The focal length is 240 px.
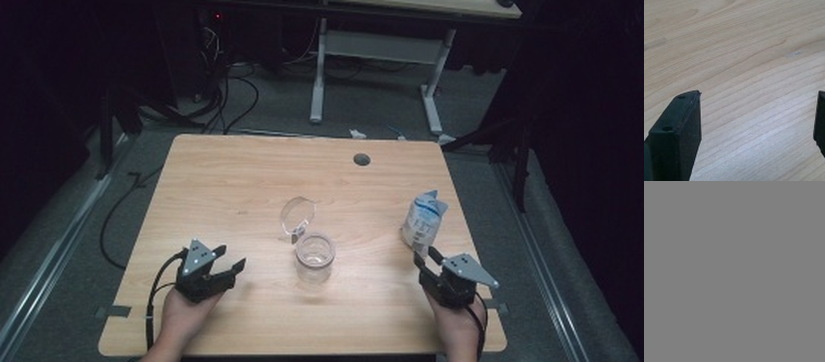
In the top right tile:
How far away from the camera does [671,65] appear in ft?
0.651

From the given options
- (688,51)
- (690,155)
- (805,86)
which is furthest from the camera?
(688,51)

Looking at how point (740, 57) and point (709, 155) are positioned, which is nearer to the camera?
point (709, 155)

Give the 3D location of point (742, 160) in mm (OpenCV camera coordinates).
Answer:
(5, 43, 143)

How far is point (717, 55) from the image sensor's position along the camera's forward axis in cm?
21.0

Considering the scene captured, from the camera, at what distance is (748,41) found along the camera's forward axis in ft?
0.738

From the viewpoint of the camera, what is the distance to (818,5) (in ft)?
0.912

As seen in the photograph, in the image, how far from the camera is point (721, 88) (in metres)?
0.182

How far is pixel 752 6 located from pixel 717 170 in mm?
196

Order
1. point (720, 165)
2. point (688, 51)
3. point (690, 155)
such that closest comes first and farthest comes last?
point (690, 155) → point (720, 165) → point (688, 51)

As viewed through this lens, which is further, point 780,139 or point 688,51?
point 688,51

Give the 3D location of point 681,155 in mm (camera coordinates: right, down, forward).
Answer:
(-16, 20, 73)

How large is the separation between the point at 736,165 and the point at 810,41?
0.478 ft

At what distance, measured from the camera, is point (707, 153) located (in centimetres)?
14.5

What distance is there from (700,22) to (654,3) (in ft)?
0.213

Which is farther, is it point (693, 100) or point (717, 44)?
point (717, 44)

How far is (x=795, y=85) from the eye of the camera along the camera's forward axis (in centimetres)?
18.7

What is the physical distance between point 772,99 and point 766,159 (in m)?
0.049

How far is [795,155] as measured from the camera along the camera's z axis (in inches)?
5.74

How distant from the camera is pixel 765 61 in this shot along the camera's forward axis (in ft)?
0.676

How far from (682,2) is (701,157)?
7.68 inches

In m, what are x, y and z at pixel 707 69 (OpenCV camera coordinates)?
(-0.022, -0.018, 0.197)

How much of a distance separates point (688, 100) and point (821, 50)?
0.167 metres
